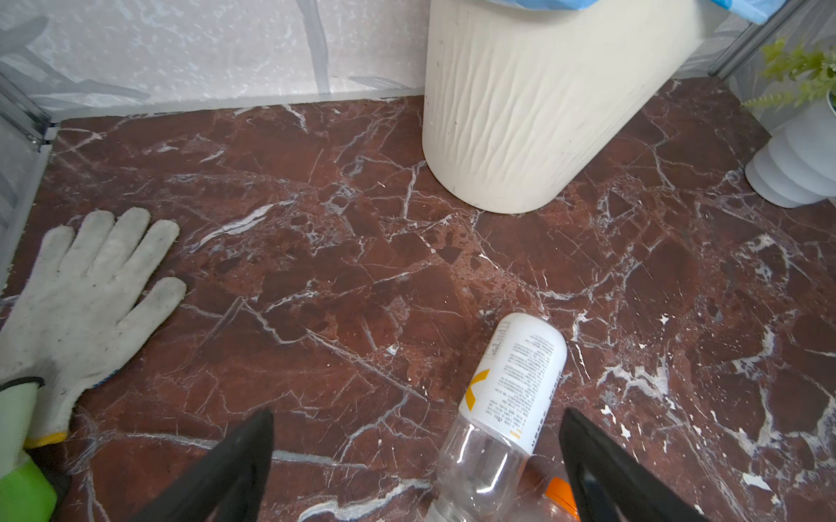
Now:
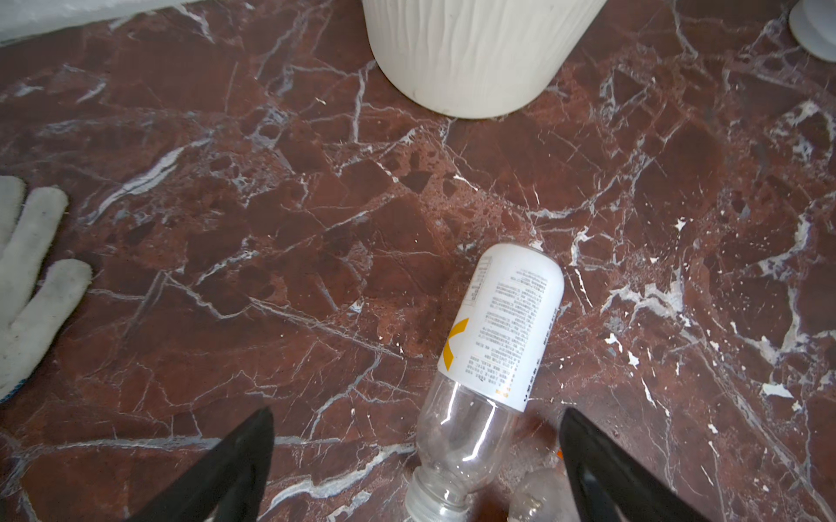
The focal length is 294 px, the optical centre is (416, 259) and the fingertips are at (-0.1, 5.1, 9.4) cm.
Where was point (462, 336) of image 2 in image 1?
[483, 383]
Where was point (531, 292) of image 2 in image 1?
[541, 354]
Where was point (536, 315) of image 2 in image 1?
[544, 373]
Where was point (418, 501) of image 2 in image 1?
out of view
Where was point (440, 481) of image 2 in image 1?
[455, 511]
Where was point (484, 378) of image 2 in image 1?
[501, 419]
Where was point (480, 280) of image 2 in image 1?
[500, 339]
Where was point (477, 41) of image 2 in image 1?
[509, 163]
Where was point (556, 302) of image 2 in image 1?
[560, 369]
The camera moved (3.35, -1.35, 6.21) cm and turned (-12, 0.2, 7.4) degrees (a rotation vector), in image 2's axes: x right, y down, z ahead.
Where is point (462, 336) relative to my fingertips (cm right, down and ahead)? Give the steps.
Match in image 1: (483, 383)
Lens distortion: small, but non-square pixels can throw off triangulation
Depth ~ 20.5 cm
Right of the camera ~ 3.2 cm
Down from the camera ~ 5.1 cm
Offset = (right, down, depth) - fingertips = (3.2, 5.1, 20.5) - (-0.1, 5.1, 9.4) = (3.3, 0.0, 11.1) cm
Between the fingers? no
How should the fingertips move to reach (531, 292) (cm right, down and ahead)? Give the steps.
Match in image 1: (541, 354)
Lens distortion: small, but non-square pixels can throw off triangulation
Depth ~ 20.0 cm
Right of the camera ~ 7.9 cm
Down from the camera ~ 2.1 cm
Offset = (right, down, depth) - fingertips = (7.9, 2.1, 20.0) - (-0.1, 5.1, 9.4) = (8.0, -3.0, 10.6) cm
Between the fingers? no
